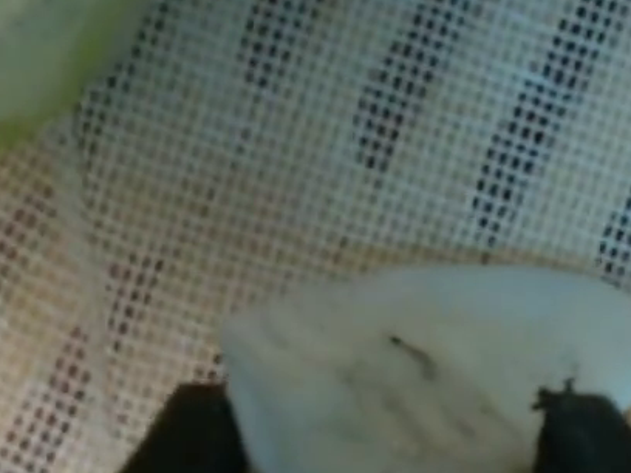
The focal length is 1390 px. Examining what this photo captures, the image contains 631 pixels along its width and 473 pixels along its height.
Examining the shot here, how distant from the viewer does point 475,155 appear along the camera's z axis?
129mm

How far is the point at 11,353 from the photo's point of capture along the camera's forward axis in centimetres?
12.6

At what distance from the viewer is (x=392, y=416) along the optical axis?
109 mm

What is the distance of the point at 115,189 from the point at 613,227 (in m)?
0.047

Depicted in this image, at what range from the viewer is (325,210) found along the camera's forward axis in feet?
0.420

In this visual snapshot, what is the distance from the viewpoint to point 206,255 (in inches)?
5.00

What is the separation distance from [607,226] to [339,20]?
0.105 ft

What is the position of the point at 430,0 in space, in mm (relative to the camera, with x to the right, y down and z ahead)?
(10, -21, 126)

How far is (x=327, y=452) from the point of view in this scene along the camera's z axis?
10.8 centimetres

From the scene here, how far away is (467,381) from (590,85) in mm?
33

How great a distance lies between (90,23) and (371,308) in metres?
0.033

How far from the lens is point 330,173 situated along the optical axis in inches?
5.02

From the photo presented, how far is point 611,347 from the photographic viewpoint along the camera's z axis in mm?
122

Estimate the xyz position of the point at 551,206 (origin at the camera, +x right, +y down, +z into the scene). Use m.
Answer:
(0.022, -0.003, 0.130)

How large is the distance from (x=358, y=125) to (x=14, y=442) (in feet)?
0.137

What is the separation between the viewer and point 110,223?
0.411 ft

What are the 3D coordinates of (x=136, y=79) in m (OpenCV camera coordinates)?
(-0.016, -0.014, 0.123)
